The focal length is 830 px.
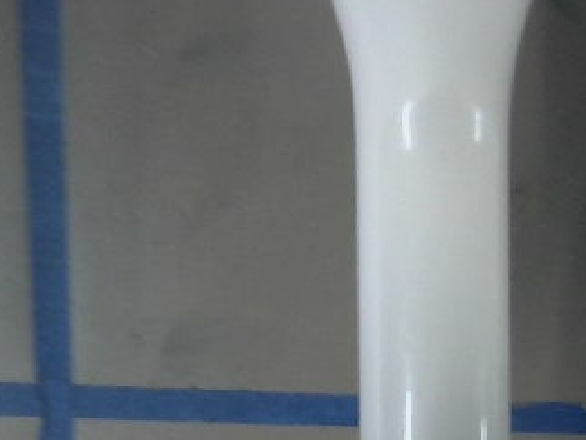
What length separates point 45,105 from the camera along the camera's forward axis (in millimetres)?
219

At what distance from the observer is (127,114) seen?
22.0 cm

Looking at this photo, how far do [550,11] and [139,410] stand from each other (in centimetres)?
15.5

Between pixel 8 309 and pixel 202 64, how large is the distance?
0.08m

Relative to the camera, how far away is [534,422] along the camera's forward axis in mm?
238

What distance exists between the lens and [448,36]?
0.375 feet

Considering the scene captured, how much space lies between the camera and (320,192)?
22.4cm

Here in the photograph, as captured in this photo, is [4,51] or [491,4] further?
[4,51]

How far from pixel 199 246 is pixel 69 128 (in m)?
0.04

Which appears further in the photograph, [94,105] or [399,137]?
[94,105]

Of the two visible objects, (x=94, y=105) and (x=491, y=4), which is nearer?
(x=491, y=4)

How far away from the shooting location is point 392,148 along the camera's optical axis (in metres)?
0.12

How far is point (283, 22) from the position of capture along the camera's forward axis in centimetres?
21.5

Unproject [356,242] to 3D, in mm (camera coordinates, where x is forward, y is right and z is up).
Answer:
(226, 17, -6)

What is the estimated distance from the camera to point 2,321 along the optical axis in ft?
0.76

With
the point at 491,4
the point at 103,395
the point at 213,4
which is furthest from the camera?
the point at 103,395

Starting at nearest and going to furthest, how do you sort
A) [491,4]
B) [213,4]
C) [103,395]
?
[491,4], [213,4], [103,395]

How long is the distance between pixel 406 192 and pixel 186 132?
114 millimetres

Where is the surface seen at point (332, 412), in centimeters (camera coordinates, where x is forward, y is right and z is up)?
(23.7, 1.1, -5.5)

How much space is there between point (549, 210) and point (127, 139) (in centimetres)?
11.4

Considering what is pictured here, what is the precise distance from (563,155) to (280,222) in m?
0.08

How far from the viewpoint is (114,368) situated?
234mm

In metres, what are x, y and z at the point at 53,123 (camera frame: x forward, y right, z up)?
(0.220, -0.060, 0.024)
